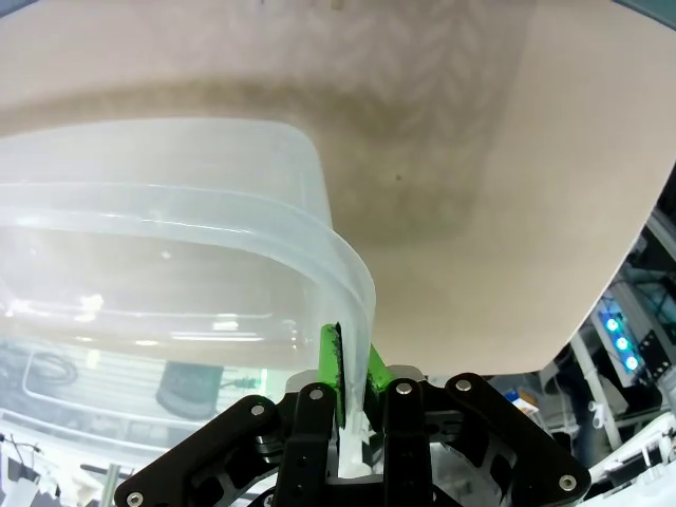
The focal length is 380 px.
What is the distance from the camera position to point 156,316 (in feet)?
0.823

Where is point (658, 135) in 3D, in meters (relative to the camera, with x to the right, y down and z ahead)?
(0.190, -0.074, 0.161)

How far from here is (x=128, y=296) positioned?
9.40 inches

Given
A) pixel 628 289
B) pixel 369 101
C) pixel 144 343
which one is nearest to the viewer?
pixel 369 101

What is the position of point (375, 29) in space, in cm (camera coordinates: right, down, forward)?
(1.5, -9.6, 13.9)

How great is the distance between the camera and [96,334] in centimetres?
25.6

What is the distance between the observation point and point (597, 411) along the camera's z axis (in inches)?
45.69

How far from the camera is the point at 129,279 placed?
9.01 inches

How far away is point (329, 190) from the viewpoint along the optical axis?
0.630 ft

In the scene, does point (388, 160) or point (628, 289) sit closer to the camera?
point (388, 160)

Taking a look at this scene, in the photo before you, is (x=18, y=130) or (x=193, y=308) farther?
(x=193, y=308)

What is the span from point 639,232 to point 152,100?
0.309 m

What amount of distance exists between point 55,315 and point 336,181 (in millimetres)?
250

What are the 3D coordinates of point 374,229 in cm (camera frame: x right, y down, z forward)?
(1.9, -1.7, 20.9)

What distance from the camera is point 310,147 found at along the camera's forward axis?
176 millimetres

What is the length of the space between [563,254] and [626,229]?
0.053 metres

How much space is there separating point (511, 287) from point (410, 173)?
0.117 meters

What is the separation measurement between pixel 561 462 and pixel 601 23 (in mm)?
184

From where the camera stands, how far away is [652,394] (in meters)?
1.340

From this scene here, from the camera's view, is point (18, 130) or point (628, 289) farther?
point (628, 289)

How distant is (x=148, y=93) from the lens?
5.99 inches

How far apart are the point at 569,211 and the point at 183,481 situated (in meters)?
0.231

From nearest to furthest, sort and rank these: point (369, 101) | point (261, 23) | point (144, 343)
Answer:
point (261, 23)
point (369, 101)
point (144, 343)
